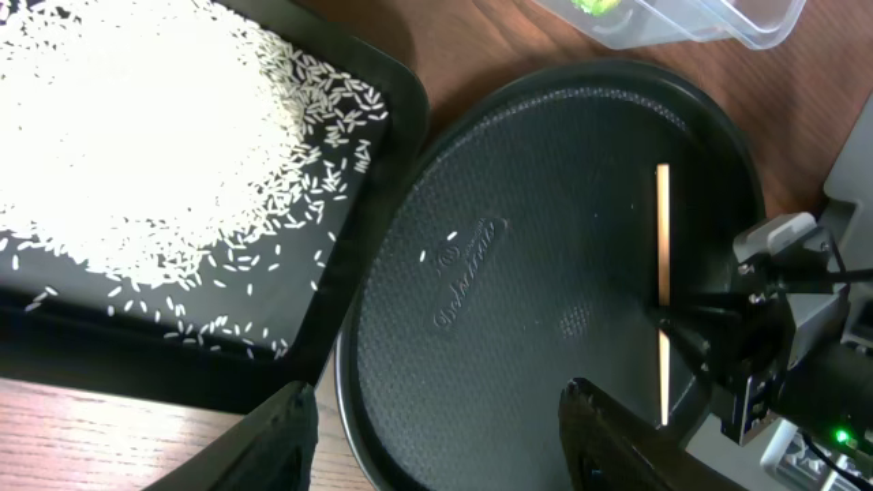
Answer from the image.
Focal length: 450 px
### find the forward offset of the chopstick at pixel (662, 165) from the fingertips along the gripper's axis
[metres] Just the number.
0.249

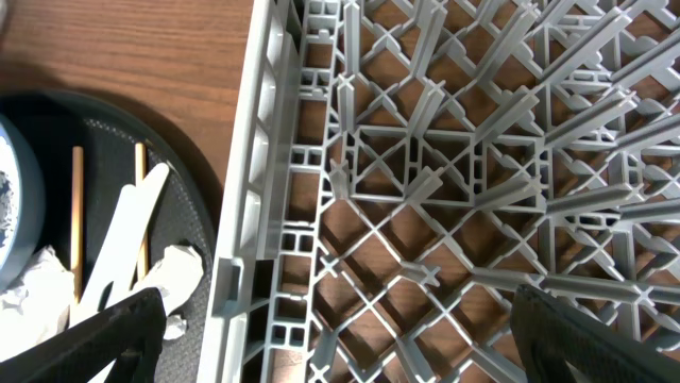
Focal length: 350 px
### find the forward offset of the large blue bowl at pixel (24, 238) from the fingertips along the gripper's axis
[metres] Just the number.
0.137

